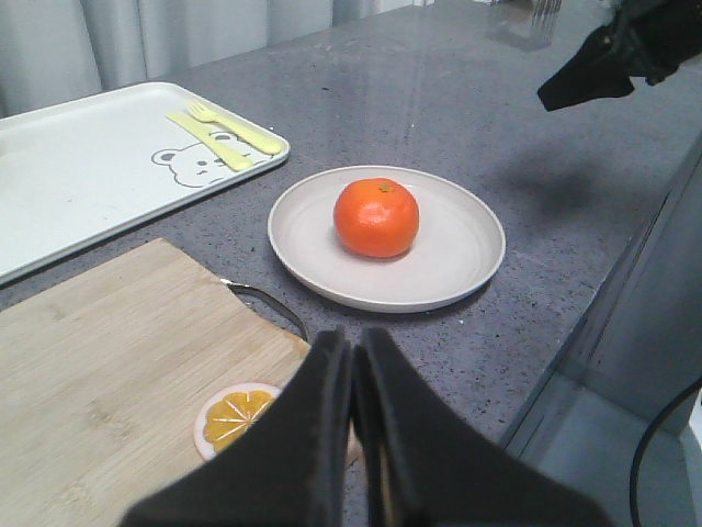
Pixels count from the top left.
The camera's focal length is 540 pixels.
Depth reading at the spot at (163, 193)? 51.6 centimetres
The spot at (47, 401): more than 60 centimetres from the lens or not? Nope
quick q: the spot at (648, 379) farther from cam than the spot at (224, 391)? Yep
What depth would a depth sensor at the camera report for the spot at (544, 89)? 44.8 centimetres
